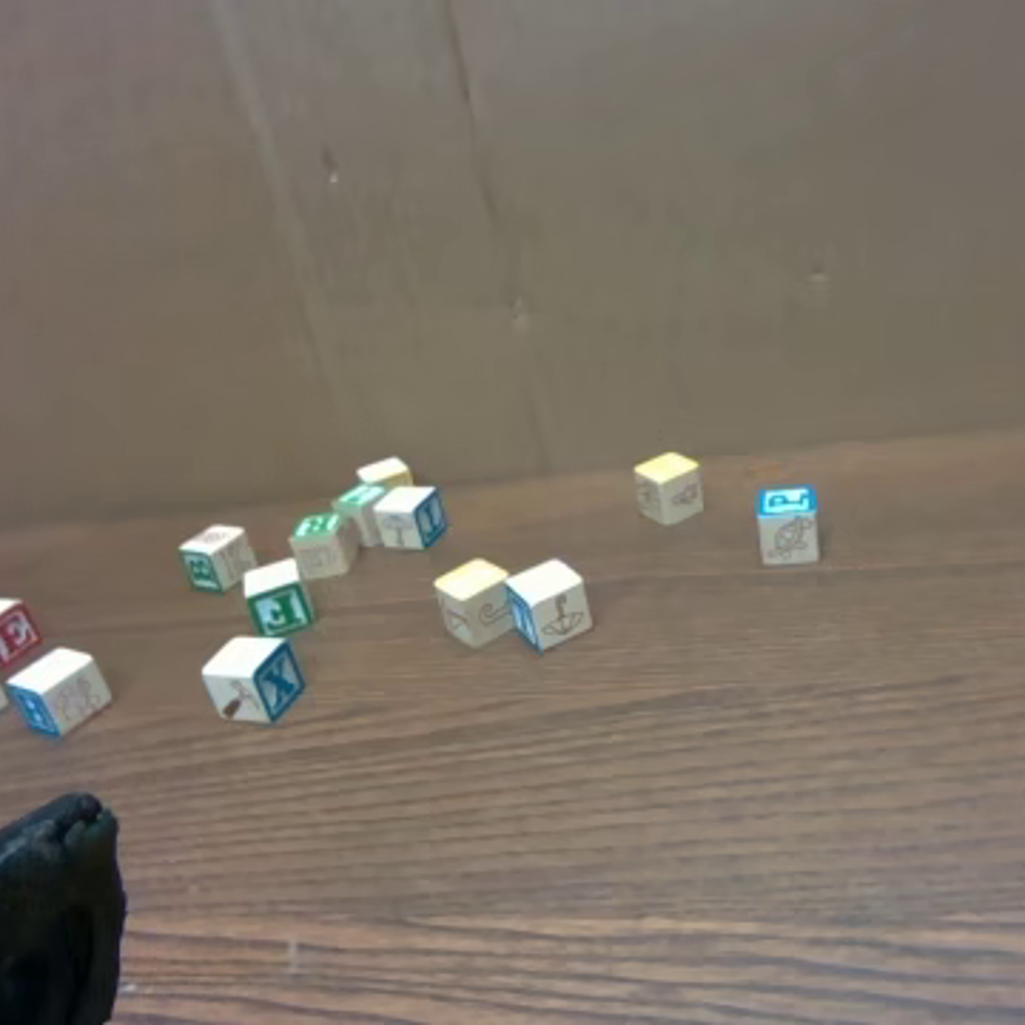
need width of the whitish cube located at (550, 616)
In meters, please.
I'd say 0.038 m.
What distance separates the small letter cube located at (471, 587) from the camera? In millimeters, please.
About 466 mm from the camera.
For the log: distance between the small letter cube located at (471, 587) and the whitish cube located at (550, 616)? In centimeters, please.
I'd say 4.5 cm.
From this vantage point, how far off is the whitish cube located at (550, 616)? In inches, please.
Depth: 17.8 in.
